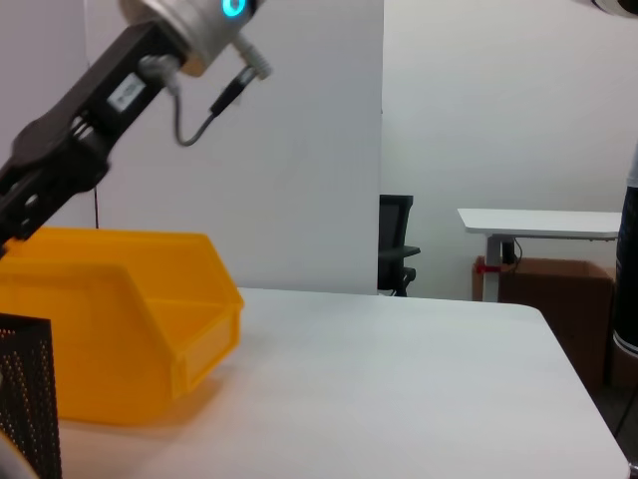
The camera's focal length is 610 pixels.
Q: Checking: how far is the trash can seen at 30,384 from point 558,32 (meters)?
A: 2.70m
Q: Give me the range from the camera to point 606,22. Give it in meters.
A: 2.52m
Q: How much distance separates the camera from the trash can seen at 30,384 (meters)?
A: 0.30m
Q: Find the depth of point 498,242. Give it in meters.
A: 2.07m
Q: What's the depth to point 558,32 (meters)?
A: 2.55m
